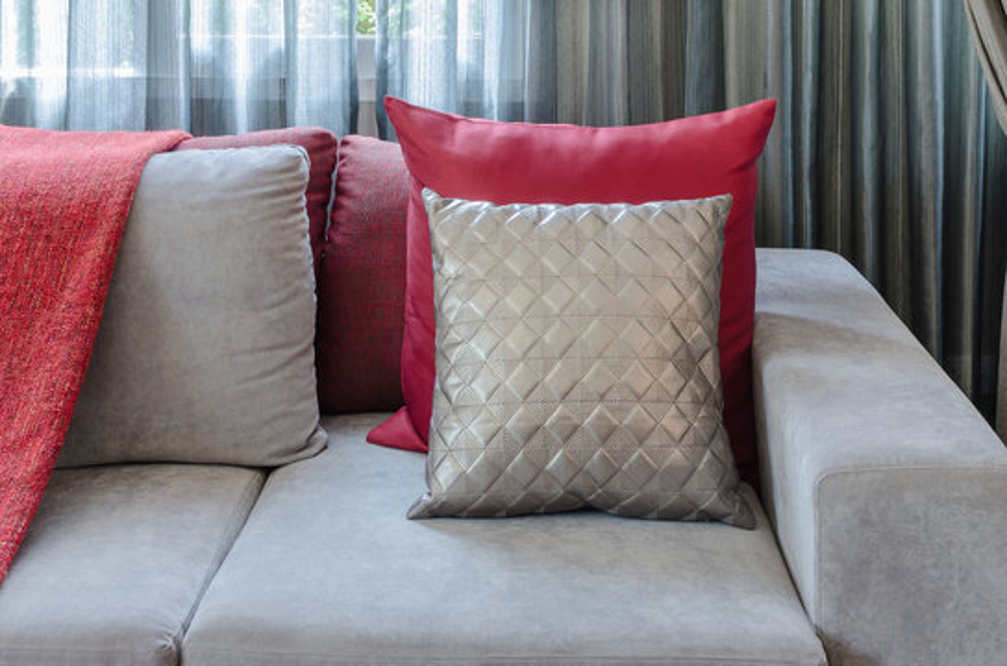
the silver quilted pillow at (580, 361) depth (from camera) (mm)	2580
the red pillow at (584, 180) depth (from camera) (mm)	2789
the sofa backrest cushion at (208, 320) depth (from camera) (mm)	2805
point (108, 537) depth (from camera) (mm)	2596
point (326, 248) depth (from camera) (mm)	3047
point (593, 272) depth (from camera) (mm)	2612
